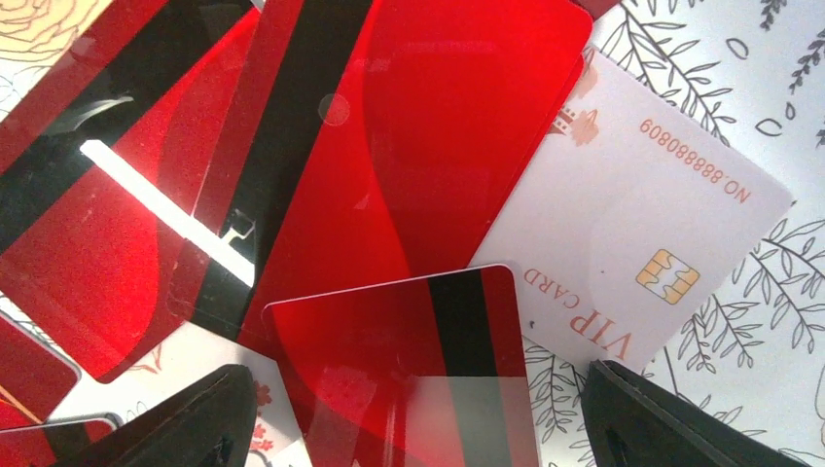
Distance from the claw tips to the red VIP card at pixel 38,375 is estimated at 9.2cm.
